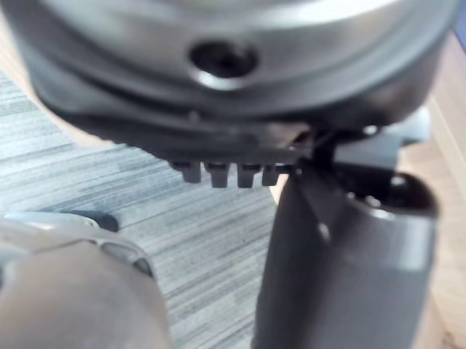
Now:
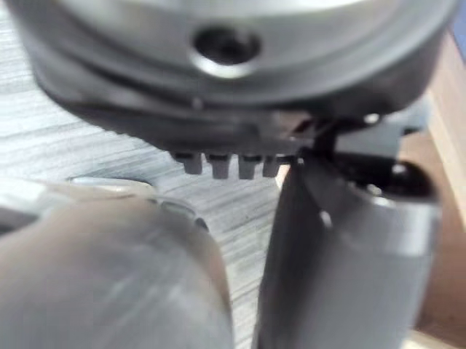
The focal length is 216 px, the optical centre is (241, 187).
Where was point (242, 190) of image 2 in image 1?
[237, 210]
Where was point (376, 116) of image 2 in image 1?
moved
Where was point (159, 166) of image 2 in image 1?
[147, 189]
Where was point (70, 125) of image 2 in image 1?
[53, 149]
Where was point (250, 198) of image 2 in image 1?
[246, 220]
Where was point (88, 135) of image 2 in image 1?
[71, 159]
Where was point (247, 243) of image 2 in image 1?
[243, 269]
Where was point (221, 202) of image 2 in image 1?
[215, 225]
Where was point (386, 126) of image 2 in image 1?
moved
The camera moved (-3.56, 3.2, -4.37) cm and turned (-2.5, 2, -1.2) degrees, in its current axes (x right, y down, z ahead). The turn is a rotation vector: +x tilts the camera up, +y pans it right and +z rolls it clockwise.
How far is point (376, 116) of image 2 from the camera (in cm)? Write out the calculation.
Same point in image 1: it moved, so can't triangulate
Depth ≈ 5.0 cm
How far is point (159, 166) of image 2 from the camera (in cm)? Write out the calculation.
Same point in image 1: (147, 189)
Lens distortion: small
With the camera's turn undone = (147, 189) rotated by (2.5, -2, 1.2) degrees = (138, 177)
Shift in x = 138 - 159 = -21 px
Pixels from centre = 138 - 241 = -103 px
Depth = (focal length · move right - pixels from centre · move ahead) / shift = (216 · (-3.56) - (-103) · (-4.37)) / (-21) = (-768.96 - 450.11) / (-21) = -1219.07 / (-21) = 58.1 cm
